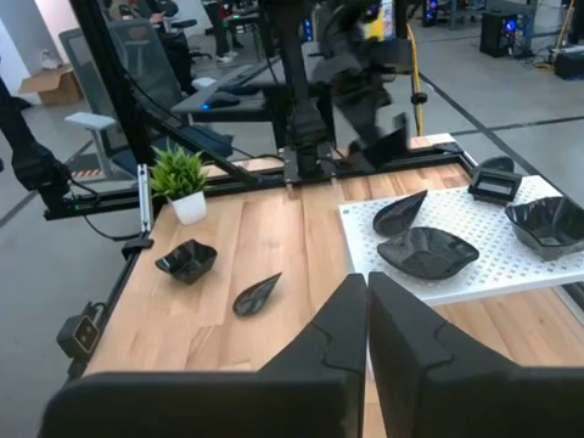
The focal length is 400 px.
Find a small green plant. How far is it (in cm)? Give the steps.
Position in the image: (178, 180)
Edge pixels: (151, 173), (206, 173)
Span in pixels = 206 - 151 = 55 px
True span: about 10.6 cm
Distance from the camera = focal length * true span / span in pixels = 400 * 10.6 / 55 = 77.1 cm
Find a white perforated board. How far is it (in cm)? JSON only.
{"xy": [507, 271], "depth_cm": 44.6}
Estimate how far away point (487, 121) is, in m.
3.217
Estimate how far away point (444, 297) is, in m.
0.426
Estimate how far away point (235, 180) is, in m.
0.956
